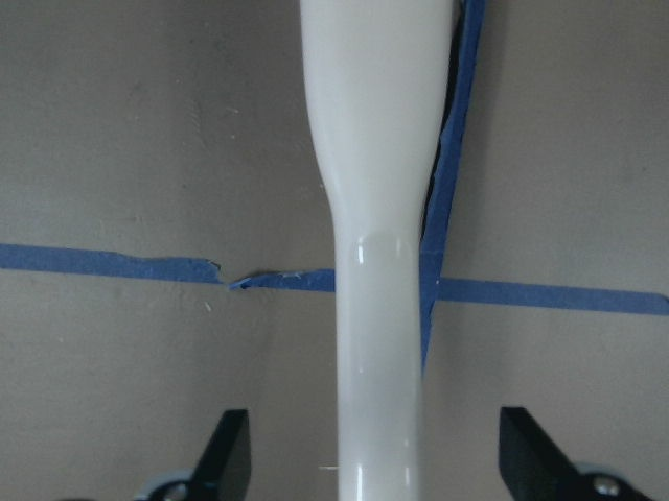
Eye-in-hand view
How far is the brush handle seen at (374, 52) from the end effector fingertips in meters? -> about 0.115 meters
